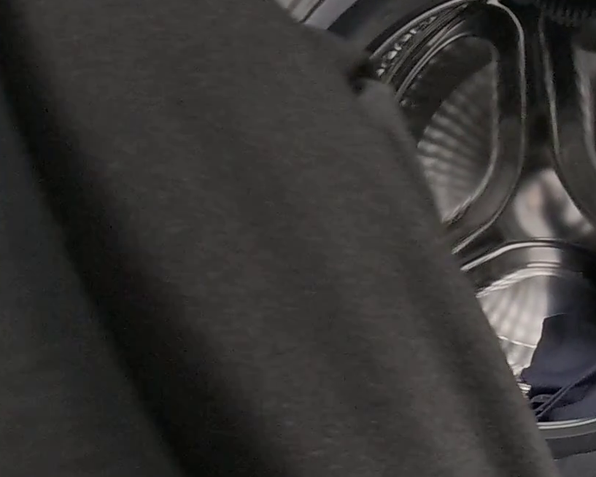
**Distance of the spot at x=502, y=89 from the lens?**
Approx. 0.409 metres

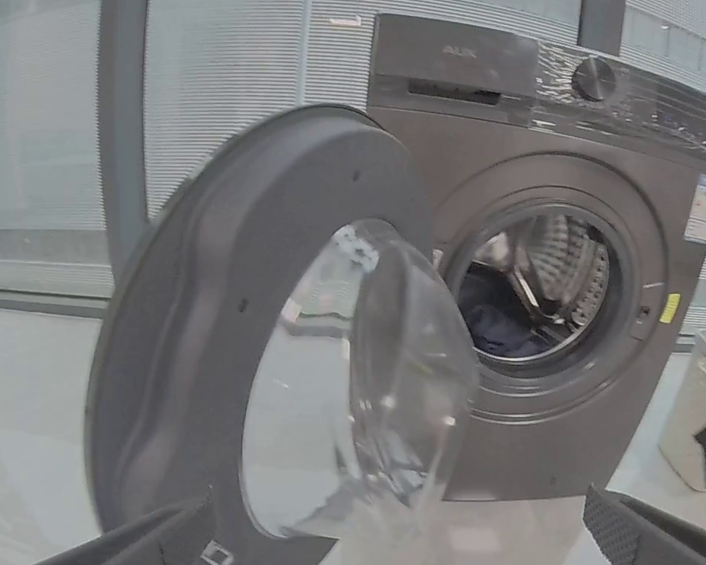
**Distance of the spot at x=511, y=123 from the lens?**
Approx. 0.473 metres

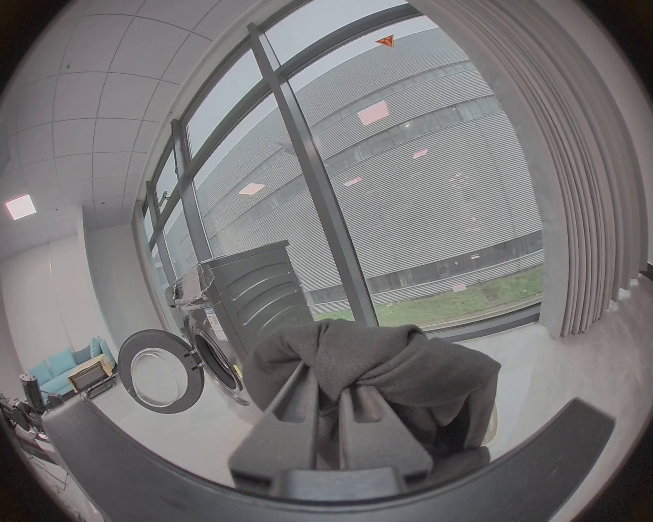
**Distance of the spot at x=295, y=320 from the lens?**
Approx. 0.693 metres

